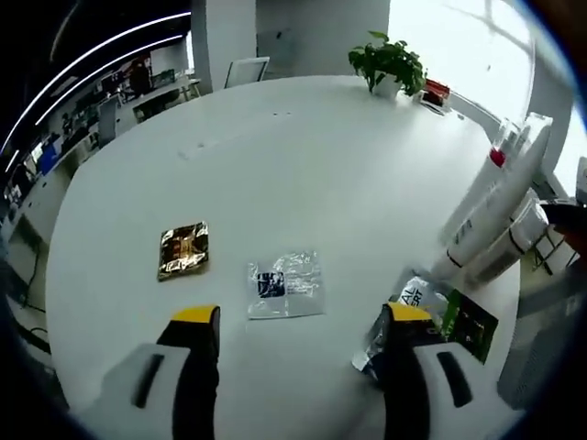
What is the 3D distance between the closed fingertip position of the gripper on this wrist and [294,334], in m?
0.04

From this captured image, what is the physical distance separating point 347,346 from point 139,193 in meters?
0.36

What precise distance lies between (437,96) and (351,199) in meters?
1.40

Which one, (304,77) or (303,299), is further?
(304,77)

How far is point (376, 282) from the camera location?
0.528 feet

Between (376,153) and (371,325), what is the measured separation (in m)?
0.28

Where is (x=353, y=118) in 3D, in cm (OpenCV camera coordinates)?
(14.3, -25.6, 43.1)

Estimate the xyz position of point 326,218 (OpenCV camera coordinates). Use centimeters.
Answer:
(3.2, -0.1, 21.1)

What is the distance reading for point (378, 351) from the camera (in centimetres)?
11.7

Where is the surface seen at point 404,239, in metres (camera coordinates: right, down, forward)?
(0.119, 0.023, 0.192)

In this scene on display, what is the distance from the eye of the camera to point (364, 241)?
0.627ft

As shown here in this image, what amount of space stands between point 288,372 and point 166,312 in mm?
121

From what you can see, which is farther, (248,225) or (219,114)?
(219,114)

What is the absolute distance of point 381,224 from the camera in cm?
20.6

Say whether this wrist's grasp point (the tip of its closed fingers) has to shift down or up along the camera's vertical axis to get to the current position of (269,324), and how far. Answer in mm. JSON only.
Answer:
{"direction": "down", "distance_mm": 34}

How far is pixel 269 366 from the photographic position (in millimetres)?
115

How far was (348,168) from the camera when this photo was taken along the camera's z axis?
0.28 meters

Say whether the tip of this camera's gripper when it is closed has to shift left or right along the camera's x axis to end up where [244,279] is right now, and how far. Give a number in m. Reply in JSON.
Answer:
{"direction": "left", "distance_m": 0.045}

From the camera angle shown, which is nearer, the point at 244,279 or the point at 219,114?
the point at 244,279

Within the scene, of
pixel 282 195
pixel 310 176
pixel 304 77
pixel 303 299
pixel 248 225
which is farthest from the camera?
pixel 304 77

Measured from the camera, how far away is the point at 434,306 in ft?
0.44

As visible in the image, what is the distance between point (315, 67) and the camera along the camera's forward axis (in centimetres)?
214.0

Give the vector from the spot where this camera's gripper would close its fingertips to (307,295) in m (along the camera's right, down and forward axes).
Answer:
(0.011, 0.014, 0.031)

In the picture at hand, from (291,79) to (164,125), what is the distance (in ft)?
2.47

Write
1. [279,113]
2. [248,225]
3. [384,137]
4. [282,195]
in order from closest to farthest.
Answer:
[248,225] → [282,195] → [384,137] → [279,113]

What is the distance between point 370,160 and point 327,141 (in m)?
0.09

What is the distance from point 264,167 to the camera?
0.28 meters
